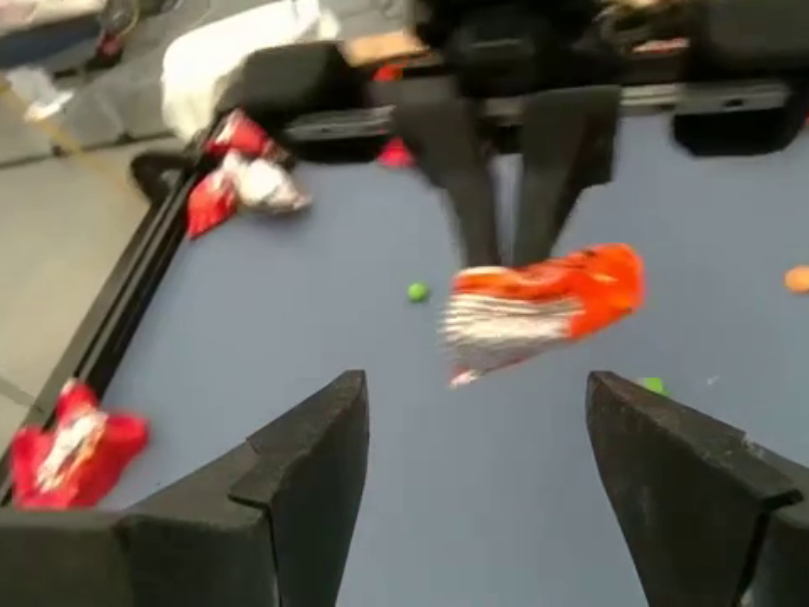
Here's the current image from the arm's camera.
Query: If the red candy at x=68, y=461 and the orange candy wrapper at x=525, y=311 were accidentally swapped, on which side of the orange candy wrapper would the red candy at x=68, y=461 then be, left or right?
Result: Right.
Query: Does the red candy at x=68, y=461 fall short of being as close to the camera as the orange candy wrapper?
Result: Yes.
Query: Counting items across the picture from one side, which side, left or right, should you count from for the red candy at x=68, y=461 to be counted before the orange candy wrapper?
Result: Left.
